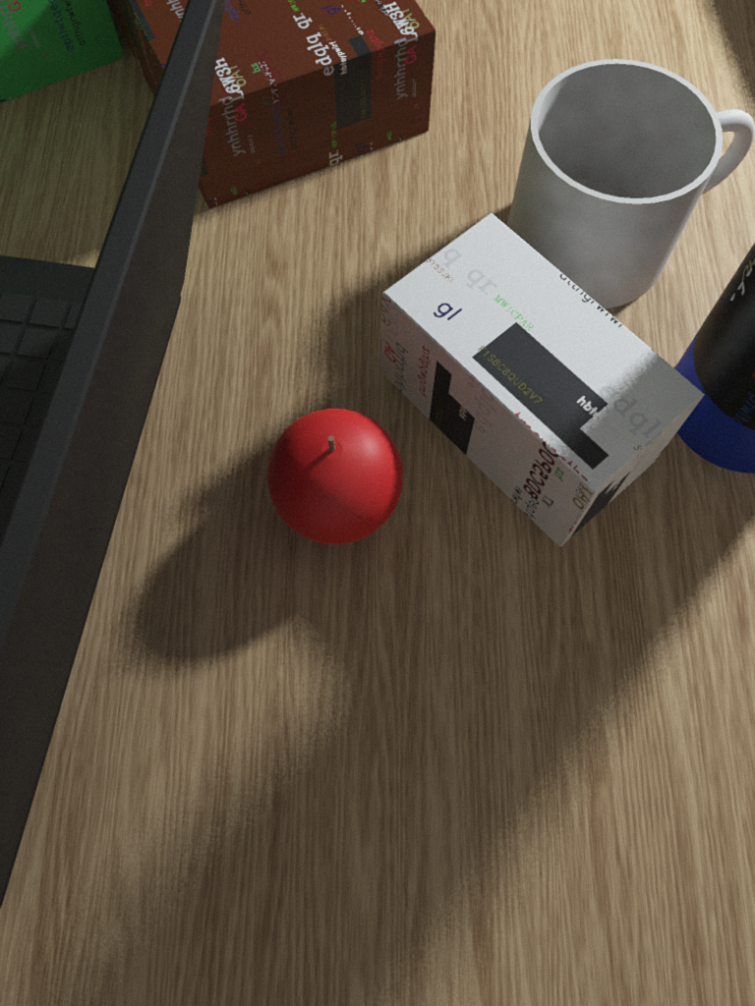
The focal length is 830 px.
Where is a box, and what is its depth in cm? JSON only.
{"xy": [530, 376], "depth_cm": 35.1}
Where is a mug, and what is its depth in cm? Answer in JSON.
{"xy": [619, 154], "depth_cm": 45.4}
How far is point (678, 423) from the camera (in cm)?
36.3
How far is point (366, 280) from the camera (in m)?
0.453
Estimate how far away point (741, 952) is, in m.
0.332
